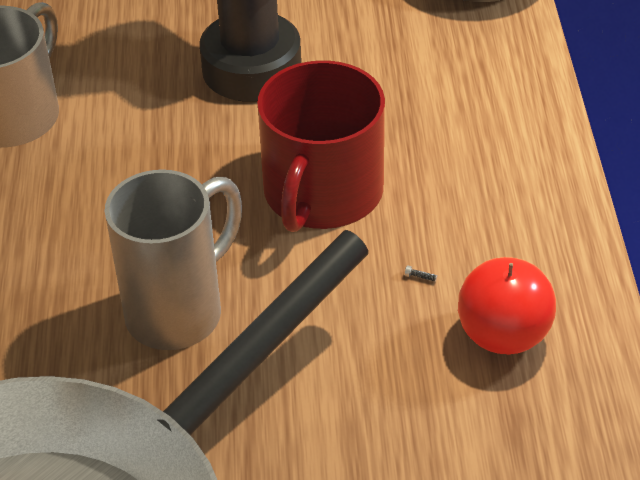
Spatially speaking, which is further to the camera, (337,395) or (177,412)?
(337,395)

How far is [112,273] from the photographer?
998 mm

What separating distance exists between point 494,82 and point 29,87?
14.06 inches

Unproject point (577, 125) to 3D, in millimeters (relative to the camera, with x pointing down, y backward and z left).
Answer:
(-87, -1092, -195)

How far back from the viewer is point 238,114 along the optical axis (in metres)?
1.110

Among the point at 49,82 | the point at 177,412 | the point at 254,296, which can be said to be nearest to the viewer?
the point at 177,412

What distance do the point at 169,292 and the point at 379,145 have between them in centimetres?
19.1

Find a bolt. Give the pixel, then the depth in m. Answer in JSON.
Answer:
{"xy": [419, 274], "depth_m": 0.983}

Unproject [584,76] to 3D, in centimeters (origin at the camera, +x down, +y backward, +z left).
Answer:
(-23.3, -205.8, -37.8)

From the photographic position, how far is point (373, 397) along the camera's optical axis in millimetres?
918

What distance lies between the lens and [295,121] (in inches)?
41.55

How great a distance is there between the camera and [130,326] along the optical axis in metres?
0.950

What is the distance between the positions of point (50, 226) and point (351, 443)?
0.941 ft

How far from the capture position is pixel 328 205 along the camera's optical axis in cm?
100.6

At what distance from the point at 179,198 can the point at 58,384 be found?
0.145 metres

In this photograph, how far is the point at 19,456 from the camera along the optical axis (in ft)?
2.912

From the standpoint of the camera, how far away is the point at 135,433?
869 millimetres

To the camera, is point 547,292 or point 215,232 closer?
point 547,292
